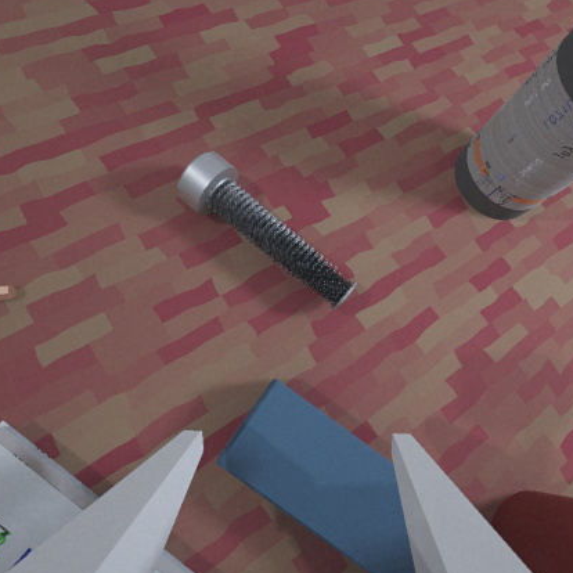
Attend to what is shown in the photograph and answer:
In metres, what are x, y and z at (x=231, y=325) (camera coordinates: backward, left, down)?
(-0.192, 0.028, 0.021)

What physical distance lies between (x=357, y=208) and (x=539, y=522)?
18.7 cm

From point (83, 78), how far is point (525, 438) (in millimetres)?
332

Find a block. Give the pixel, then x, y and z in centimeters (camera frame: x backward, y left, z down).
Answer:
[324,482], at (-15.4, -1.7, 8.7)

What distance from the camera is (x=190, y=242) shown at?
202 millimetres

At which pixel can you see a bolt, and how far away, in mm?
(258, 226), 184 mm

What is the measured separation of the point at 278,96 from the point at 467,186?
137 mm

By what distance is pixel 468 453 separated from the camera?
186 mm

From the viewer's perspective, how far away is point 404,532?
15.2cm

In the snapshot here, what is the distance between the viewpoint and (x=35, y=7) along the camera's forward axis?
0.756ft

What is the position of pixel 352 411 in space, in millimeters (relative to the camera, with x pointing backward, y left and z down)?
(-186, -36, 67)

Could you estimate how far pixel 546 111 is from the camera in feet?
0.528

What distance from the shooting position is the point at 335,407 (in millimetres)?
185

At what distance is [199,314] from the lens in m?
0.191

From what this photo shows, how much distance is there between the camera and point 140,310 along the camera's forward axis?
0.620 ft

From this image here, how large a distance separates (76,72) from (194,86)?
6.4 cm
